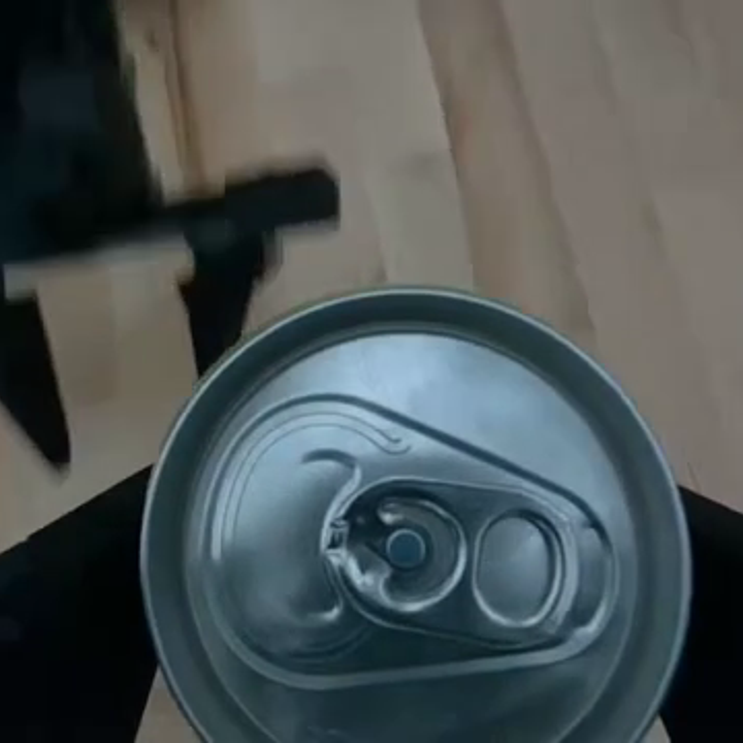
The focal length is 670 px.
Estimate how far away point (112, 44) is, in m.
0.221
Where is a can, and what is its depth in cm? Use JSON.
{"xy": [417, 556], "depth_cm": 7.6}
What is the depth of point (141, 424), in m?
0.324
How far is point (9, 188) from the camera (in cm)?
16.0
